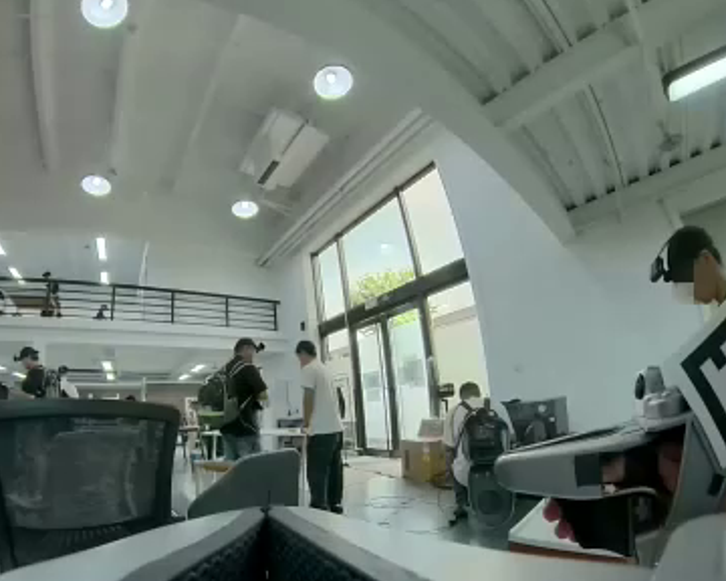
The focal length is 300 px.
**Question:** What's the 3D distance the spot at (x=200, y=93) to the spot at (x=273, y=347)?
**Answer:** ~4.7 metres

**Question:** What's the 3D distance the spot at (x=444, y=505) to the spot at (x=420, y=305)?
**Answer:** ~2.9 metres

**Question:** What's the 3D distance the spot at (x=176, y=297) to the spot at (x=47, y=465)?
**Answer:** ~5.5 metres

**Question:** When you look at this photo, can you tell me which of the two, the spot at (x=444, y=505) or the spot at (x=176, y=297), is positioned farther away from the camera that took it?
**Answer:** The spot at (x=176, y=297)

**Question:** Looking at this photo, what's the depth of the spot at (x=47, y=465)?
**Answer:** ~0.3 metres

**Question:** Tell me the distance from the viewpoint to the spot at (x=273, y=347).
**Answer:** ~6.0 metres

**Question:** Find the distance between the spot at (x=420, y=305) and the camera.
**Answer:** ~4.7 metres

